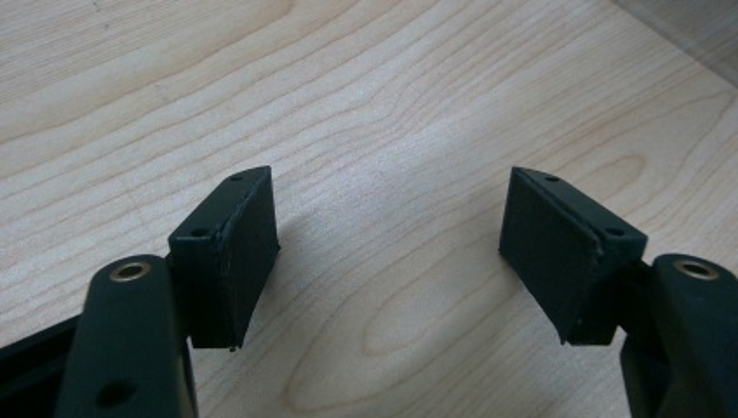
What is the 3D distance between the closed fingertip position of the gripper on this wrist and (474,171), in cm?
3.2

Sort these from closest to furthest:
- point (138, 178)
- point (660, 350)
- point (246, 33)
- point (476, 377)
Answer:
point (660, 350) < point (476, 377) < point (138, 178) < point (246, 33)

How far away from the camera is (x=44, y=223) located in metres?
0.108

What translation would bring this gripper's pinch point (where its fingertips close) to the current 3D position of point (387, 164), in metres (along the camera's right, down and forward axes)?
(0.001, -0.009, 0.012)

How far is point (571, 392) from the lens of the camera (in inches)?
3.67

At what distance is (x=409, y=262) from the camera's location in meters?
0.107

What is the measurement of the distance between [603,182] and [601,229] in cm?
6.6

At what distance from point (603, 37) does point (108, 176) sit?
0.183 m

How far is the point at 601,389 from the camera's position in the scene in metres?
0.094

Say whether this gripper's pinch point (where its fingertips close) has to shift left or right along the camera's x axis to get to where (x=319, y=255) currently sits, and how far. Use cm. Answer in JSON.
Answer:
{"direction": "left", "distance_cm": 1.9}

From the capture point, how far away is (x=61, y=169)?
115 mm

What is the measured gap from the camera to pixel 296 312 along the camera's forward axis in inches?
3.94

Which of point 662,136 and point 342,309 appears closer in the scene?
point 342,309

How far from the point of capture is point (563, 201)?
74 mm

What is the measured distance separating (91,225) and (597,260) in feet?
0.416

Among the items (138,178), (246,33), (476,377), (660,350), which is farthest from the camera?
(246,33)

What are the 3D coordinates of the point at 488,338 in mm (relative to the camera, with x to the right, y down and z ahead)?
(31, 34, 99)

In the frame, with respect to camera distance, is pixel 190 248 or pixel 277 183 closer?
pixel 190 248

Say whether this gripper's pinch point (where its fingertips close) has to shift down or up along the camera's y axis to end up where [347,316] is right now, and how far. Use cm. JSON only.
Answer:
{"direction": "down", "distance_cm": 3.3}

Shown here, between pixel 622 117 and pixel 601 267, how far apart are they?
0.300 feet

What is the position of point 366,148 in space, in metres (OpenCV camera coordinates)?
(-0.001, -0.019, 0.122)

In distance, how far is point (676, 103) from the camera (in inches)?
5.24

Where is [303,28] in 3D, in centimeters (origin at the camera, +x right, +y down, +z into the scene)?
(-2.5, -6.8, 14.3)

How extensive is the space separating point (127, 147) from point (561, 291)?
0.420 feet

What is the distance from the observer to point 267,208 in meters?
0.093

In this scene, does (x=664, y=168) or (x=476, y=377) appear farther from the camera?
(x=664, y=168)

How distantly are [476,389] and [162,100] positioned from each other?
0.428ft
